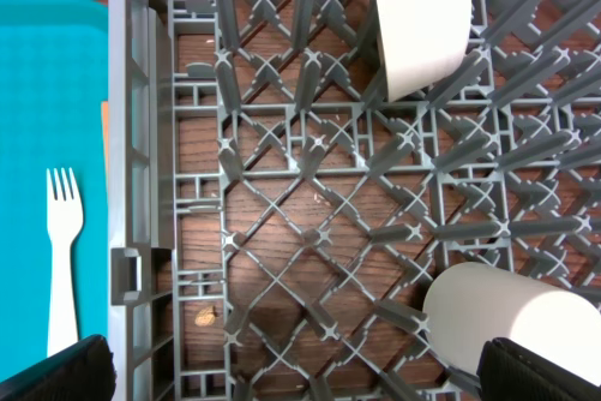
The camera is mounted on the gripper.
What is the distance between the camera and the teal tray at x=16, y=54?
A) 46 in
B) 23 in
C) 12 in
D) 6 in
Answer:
C) 12 in
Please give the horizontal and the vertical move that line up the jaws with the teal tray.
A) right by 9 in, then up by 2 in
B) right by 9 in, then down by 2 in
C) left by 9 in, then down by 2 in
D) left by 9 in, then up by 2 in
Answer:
D) left by 9 in, then up by 2 in
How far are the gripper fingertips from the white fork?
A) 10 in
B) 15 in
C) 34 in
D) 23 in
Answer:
A) 10 in
